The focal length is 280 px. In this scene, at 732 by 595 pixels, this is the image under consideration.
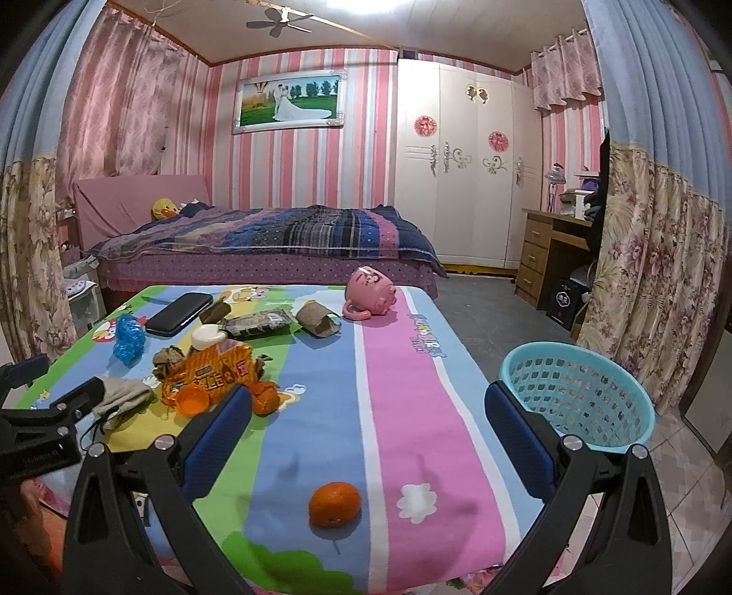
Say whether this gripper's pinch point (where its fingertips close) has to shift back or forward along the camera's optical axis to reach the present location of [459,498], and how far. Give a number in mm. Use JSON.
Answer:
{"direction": "forward", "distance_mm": 52}

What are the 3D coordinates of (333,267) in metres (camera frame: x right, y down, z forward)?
(-0.150, -0.143, 1.242)

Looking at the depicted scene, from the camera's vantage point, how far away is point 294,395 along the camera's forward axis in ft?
0.986

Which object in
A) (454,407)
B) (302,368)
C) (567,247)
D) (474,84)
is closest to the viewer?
(454,407)

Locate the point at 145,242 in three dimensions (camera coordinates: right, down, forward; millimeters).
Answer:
(-1262, -328, 1217)

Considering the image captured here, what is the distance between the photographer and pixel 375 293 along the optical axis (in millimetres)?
481

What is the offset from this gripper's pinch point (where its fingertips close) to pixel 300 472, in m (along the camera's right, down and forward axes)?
(-0.058, 0.111, 0.077)

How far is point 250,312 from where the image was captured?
1.611 ft

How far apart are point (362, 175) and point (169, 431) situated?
3.130 metres

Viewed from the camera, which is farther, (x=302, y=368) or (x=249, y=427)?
(x=302, y=368)

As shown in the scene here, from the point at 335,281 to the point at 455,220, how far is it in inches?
68.73

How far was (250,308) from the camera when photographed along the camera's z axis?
0.506 metres

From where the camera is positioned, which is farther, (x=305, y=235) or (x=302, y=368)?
(x=305, y=235)

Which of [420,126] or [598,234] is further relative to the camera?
[420,126]

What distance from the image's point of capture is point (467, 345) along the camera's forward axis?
55.01 inches

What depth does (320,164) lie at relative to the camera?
9.448 ft

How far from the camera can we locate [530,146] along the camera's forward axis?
2.242 m

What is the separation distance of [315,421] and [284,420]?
0.032m

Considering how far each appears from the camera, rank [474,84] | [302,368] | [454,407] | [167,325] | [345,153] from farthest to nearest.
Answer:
[345,153], [474,84], [167,325], [302,368], [454,407]

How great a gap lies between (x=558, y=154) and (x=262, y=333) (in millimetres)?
3016

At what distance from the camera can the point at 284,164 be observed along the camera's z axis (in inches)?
112.59

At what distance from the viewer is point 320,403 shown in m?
0.293

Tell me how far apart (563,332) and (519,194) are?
5.216ft

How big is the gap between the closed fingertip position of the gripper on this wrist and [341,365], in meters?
0.239

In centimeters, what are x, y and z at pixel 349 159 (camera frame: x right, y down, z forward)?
(-19.5, -156.4, 287.0)

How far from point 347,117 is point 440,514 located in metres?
3.357

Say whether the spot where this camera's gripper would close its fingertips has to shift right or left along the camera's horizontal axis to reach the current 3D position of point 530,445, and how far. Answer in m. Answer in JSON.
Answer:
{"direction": "right", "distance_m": 0.049}
